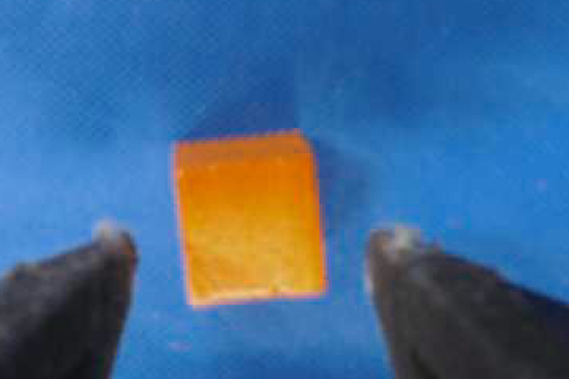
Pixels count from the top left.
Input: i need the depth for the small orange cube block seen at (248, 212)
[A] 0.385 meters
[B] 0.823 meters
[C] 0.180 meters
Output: C
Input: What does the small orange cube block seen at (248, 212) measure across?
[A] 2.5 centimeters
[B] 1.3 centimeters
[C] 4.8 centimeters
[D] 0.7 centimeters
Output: A
